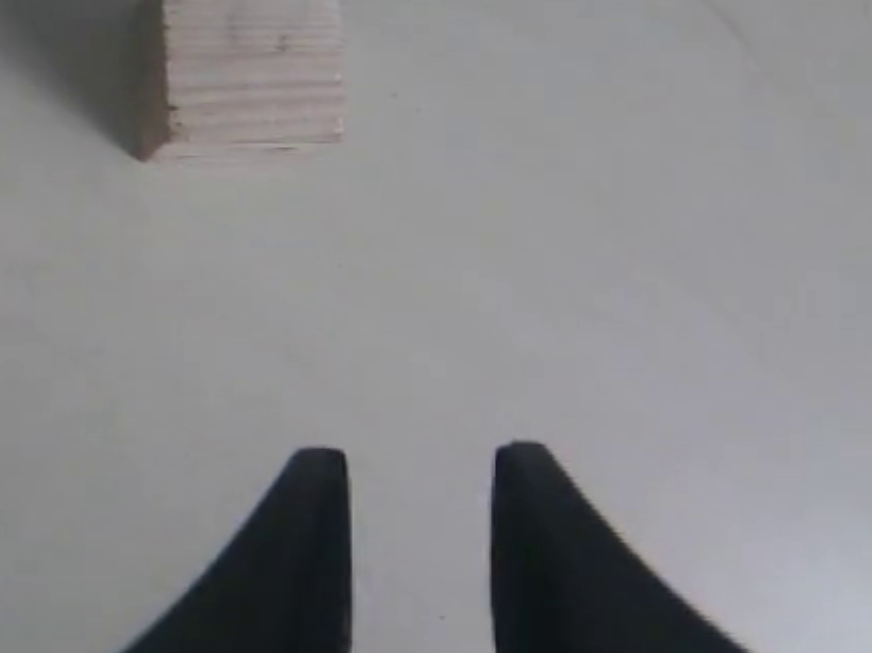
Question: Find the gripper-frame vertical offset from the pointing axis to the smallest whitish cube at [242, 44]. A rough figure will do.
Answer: up by 0.03 m

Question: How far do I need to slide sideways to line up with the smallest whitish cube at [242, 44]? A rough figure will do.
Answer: left by 0.05 m

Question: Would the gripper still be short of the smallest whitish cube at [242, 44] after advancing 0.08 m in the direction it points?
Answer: yes

